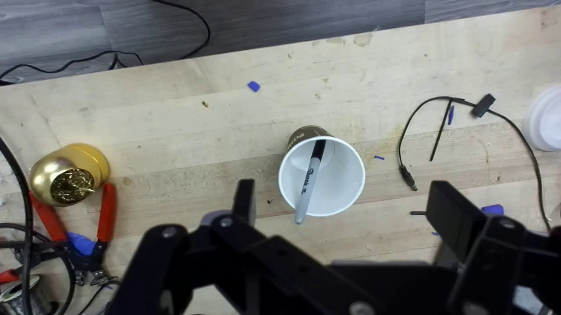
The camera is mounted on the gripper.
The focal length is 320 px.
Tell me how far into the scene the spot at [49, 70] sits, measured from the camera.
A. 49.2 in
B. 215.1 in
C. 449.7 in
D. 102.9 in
A.
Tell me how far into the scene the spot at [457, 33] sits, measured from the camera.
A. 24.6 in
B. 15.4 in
B.
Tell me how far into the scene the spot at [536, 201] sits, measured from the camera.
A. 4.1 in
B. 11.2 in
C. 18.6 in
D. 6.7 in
C.
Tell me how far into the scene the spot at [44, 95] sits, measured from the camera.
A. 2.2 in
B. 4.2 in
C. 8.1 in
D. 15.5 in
D.
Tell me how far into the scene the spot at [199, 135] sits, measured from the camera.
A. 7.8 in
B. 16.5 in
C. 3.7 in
B.
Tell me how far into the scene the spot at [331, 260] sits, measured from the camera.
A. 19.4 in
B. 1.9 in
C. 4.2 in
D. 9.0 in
A.
